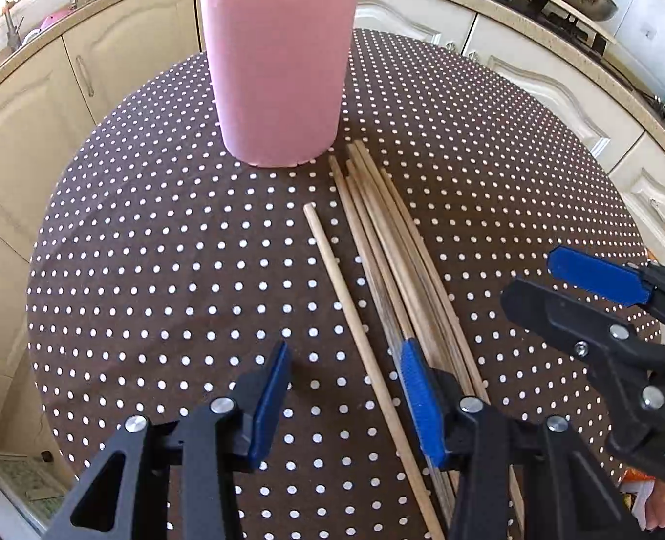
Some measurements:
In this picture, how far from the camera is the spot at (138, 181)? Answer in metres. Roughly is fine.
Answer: roughly 0.17 meters
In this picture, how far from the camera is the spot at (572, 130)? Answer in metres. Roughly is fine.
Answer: roughly 0.42 meters
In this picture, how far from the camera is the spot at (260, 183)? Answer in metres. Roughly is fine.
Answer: roughly 0.17 meters
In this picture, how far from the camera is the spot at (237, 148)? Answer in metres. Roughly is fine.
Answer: roughly 0.17 meters
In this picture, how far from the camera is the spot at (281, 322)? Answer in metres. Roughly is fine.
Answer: roughly 0.14 meters
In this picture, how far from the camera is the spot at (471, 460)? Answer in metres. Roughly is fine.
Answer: roughly 0.05 meters
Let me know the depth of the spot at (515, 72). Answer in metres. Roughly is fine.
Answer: roughly 0.41 meters
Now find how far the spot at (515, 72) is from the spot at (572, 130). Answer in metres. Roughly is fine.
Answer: roughly 0.17 meters
